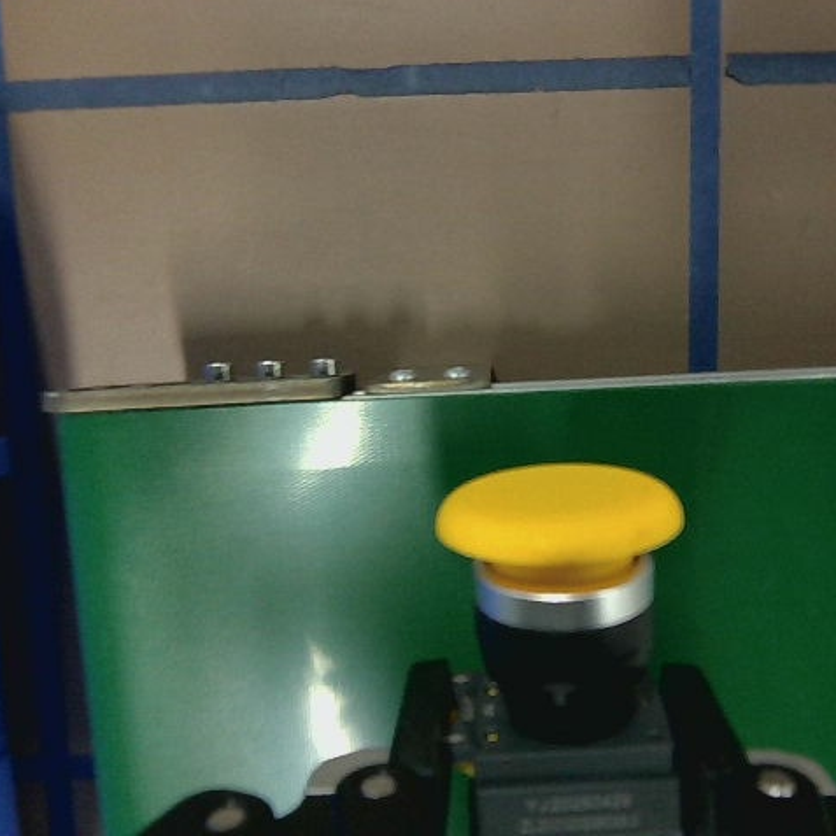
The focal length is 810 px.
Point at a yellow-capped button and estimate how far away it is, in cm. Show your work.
Position in the image: (552, 528)
Endpoints: (437, 526), (682, 526)
Apparent span = 682 − 437 = 245 px
True span ≈ 4.4 cm
Depth = focal length × true span ÷ apparent span = 810 × 4.4 ÷ 245 = 14.5 cm
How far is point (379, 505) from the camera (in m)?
0.222
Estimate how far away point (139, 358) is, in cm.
28.4
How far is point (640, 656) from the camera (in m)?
0.139
